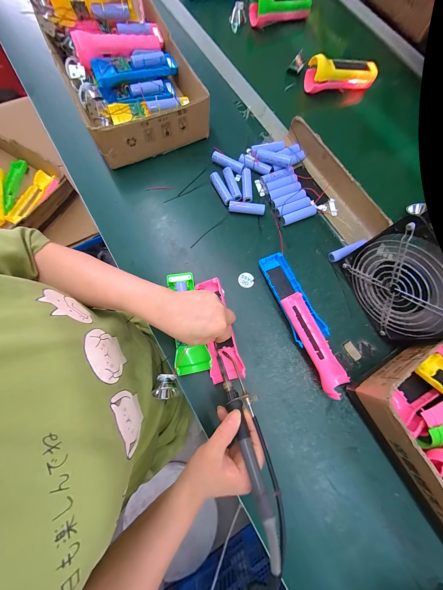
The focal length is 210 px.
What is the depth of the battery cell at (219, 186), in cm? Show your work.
Edge pixels: (211, 173), (229, 204)
Physical size ≈ 6.7 cm
Apparent size = √((229 - 211)² + (204 - 173)²) = 36 px
Distance from the camera = focal length · physical size / apparent size = 210 · 6.7 / 36 = 39.1 cm
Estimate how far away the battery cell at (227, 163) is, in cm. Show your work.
Edge pixels: (211, 154), (242, 170)
Physical size ≈ 6.6 cm
Apparent size = √((242 - 211)² + (170 - 154)²) = 35 px
Distance from the camera = focal length · physical size / apparent size = 210 · 6.6 / 35 = 39.6 cm
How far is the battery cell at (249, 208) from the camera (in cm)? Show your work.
Edge pixels: (228, 206), (265, 210)
Physical size ≈ 6.7 cm
Apparent size = √((265 - 228)² + (210 - 206)²) = 37 px
Distance from the camera = focal length · physical size / apparent size = 210 · 6.7 / 37 = 38.0 cm
